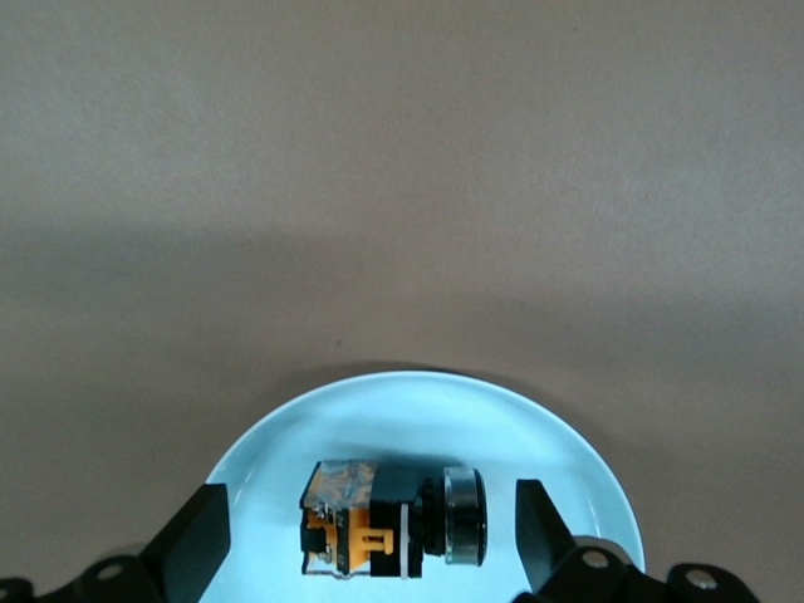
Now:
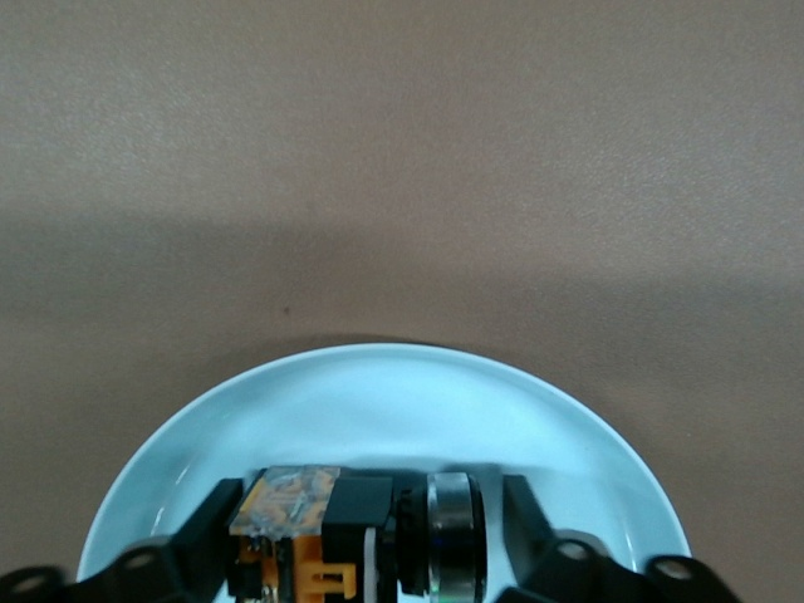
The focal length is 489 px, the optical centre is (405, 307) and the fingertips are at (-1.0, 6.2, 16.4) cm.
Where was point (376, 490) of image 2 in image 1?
[406, 478]
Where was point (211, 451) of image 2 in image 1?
[277, 451]
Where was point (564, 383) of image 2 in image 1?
[548, 401]
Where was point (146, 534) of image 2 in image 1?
[229, 508]
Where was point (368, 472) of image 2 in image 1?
[397, 465]
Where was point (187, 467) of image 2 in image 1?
[258, 463]
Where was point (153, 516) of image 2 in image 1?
[234, 496]
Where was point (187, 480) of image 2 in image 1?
[259, 472]
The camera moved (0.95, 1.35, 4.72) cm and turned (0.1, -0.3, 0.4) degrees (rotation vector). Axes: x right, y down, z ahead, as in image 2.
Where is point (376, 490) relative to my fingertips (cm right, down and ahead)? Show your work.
Same point in image 1: (406, 478)
Lens distortion: small
With the camera's turn undone = (406, 478) rotated by (-0.1, 0.3, -0.4) degrees = (410, 479)
Disparity in x = 410 - 376 = 34 px
Pixels from centre = 410 - 405 = 5 px
Depth = (focal length · move right - pixels from centre · move ahead) / disparity = (489 · 0.95 - 5 · 4.72) / 34 = (464.55 - 23.6) / 34 = 440.95 / 34 = 13.0 cm
Right of the camera = (x - centre x) · depth / focal length = (376 - 405) · 13.0 / 489 = -0.8 cm
Down from the camera = (y - centre y) · depth / focal length = (490 - 307) · 13.0 / 489 = 4.9 cm
From the fingertips = (right, down, depth) - fingertips = (-0.8, 4.9, 13.0) - (-1.0, 6.2, 16.4) = (0.2, -1.3, -3.4) cm
If I closed now, would that point be between the fingertips? maybe
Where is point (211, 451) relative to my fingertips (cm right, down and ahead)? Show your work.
Same point in image 1: (277, 451)
Lens distortion: small
With the camera's turn undone = (277, 451) rotated by (-0.1, 0.3, -0.4) degrees = (281, 453)
Disparity in x = 281 - 211 = 70 px
Pixels from centre = 281 - 405 = -124 px
Depth = (focal length · move right - pixels from centre · move ahead) / disparity = (489 · 0.95 - (-124) · 4.72) / 70 = (464.55 - (-585.28)) / 70 = 1049.83 / 70 = 15.0 cm
Right of the camera = (x - centre x) · depth / focal length = (211 - 405) · 15.0 / 489 = -6.0 cm
Down from the camera = (y - centre y) · depth / focal length = (451 - 307) · 15.0 / 489 = 4.4 cm
From the fingertips = (right, down, depth) - fingertips = (-6.0, 4.4, 15.0) - (-1.0, 6.2, 16.4) = (-5.0, -1.8, -1.4) cm
If I closed now, would that point be between the fingertips? no
